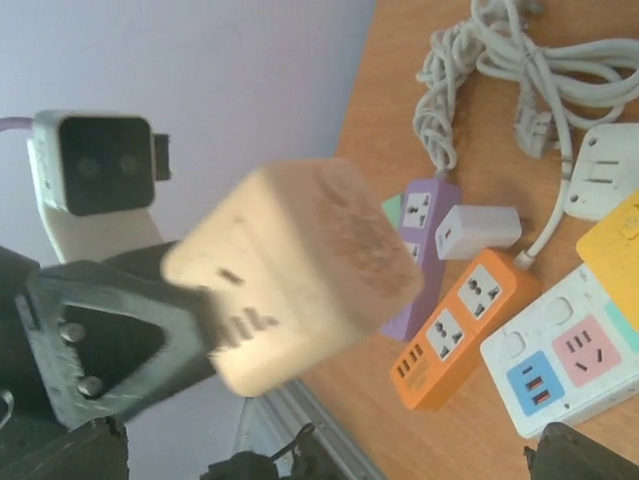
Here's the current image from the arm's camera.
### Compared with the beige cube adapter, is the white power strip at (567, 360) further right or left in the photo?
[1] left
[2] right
2

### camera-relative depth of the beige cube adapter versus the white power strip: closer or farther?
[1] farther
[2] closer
2

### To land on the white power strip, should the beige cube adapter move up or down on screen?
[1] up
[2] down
2

